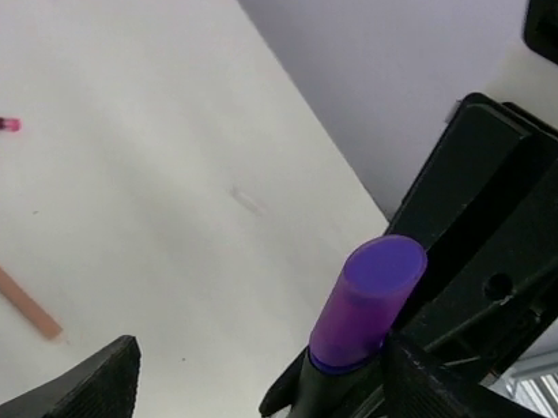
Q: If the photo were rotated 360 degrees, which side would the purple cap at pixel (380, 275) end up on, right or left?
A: right
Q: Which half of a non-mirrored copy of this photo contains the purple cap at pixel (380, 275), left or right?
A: right
